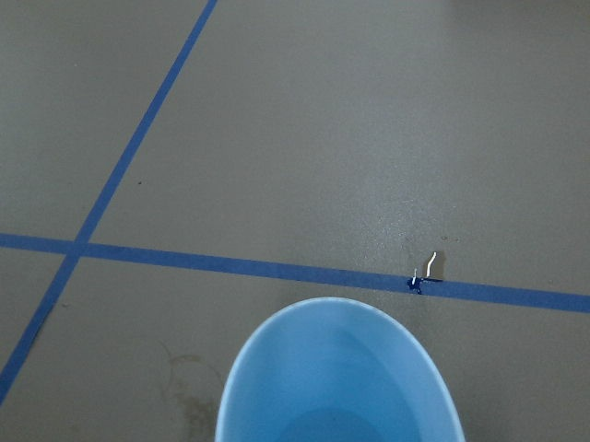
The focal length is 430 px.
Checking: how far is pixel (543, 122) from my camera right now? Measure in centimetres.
29.4 centimetres
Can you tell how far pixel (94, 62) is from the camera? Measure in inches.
15.5 inches
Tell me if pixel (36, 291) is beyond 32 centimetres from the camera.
no
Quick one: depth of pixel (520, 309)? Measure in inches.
8.7 inches
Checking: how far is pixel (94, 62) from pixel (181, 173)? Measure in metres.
0.181 metres
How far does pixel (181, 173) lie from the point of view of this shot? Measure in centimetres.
29.9 centimetres
